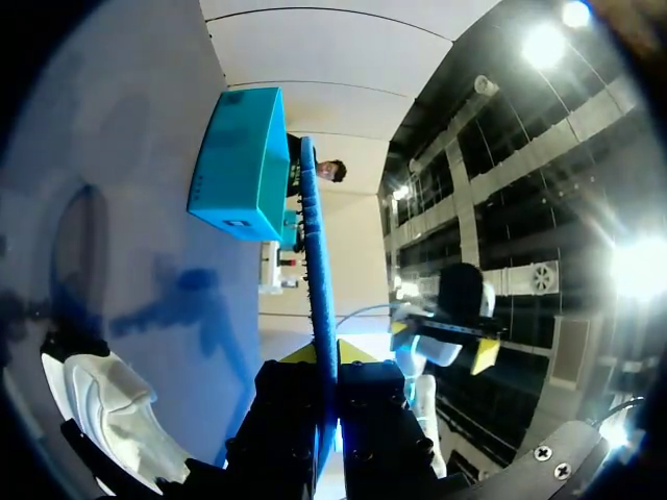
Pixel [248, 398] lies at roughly 68.9 centimetres from the camera.
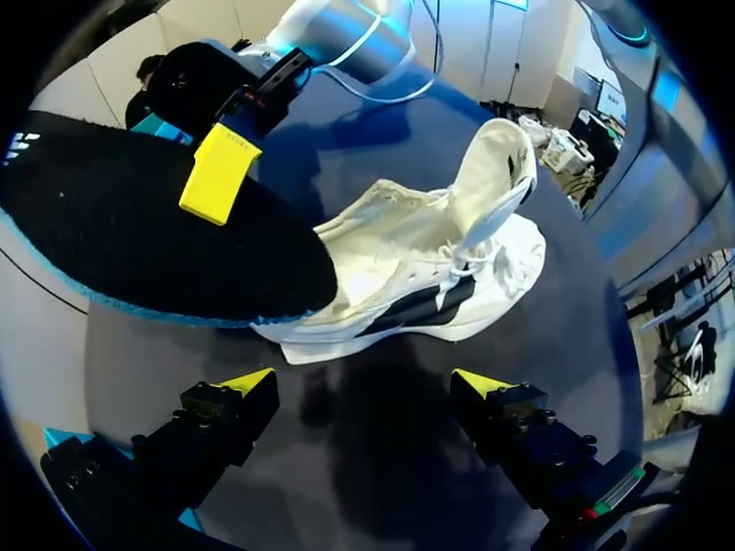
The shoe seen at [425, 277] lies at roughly 13.6 centimetres from the camera.
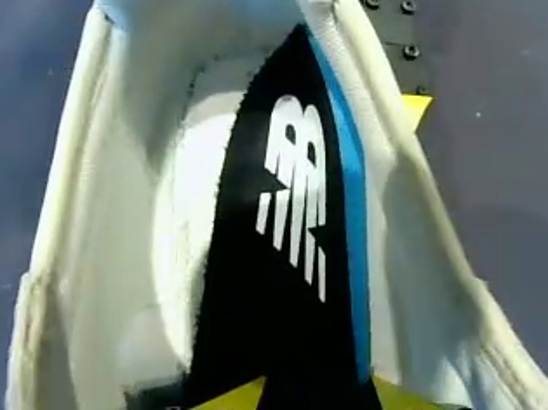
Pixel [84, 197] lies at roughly 7.2 centimetres from the camera.
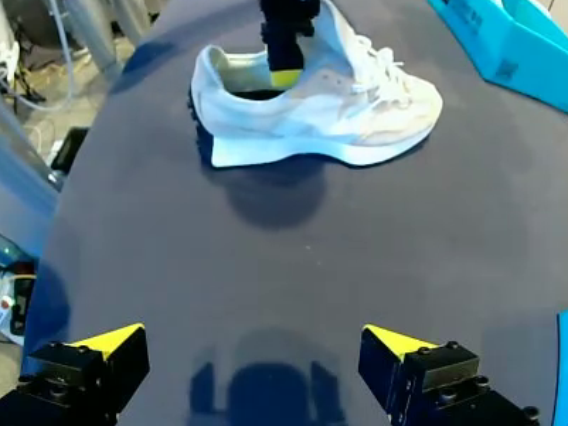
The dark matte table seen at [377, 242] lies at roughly 28.4 centimetres from the camera.
